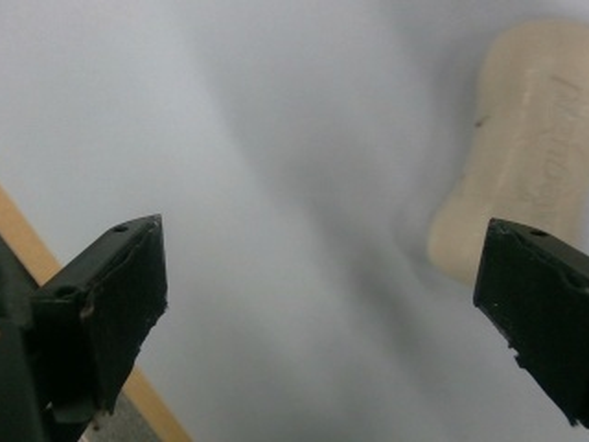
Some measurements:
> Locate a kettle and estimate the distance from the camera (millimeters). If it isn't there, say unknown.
unknown
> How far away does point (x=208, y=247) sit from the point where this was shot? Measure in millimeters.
177
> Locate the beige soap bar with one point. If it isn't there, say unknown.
(x=543, y=139)
